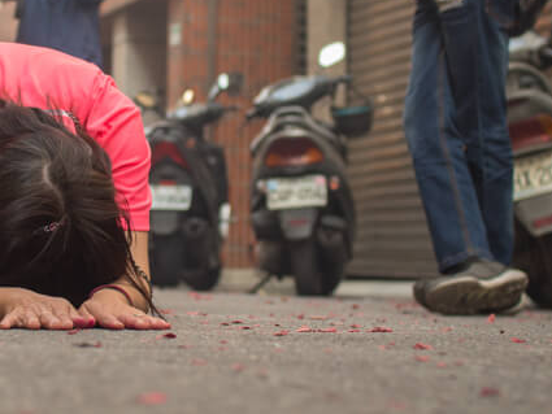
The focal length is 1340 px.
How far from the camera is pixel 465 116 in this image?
5093mm

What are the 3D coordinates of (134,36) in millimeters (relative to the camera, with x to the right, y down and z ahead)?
(-1723, -2080, 16252)

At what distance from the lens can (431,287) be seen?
482cm

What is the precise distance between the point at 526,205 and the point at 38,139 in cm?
309

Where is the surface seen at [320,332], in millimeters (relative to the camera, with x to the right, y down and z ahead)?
(114, 331, 3588)

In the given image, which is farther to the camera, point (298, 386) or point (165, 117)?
point (165, 117)

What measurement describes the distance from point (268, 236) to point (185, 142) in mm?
1045

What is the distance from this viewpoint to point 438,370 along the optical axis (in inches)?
98.7

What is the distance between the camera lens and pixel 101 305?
10.6ft

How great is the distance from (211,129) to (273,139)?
187 inches

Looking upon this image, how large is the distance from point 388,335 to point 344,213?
4.28 meters

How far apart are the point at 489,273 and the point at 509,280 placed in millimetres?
75

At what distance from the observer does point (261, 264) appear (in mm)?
8022

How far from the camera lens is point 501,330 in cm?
399

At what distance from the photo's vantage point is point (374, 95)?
421 inches

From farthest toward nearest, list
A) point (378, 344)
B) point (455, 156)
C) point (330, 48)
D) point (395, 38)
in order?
point (395, 38) > point (330, 48) > point (455, 156) > point (378, 344)

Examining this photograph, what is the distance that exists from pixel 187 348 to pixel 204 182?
5711 millimetres

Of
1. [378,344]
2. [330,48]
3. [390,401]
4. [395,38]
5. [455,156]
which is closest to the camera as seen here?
[390,401]

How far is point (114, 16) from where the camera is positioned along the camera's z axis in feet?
54.4

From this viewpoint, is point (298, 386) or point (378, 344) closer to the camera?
point (298, 386)

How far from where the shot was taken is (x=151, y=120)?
9008 millimetres

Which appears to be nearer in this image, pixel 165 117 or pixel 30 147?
pixel 30 147

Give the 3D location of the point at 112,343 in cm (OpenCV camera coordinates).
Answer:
(-35, 29, 283)
